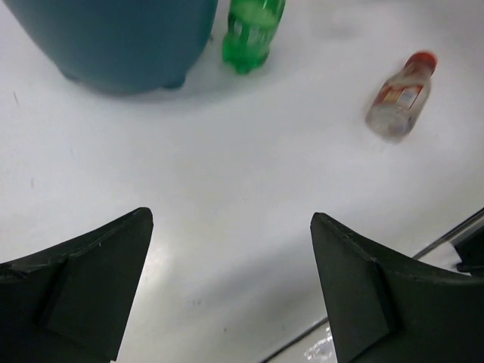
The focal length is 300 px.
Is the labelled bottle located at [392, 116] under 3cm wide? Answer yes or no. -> no
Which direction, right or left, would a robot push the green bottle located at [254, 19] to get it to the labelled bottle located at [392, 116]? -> right
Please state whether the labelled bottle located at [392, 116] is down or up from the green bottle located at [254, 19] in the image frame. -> down
